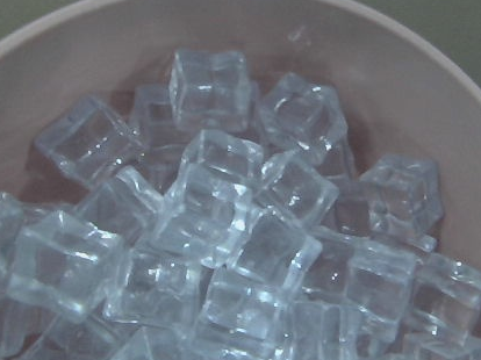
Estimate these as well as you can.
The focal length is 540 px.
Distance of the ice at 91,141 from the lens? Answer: 18.2 cm
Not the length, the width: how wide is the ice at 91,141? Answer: 2.6 cm
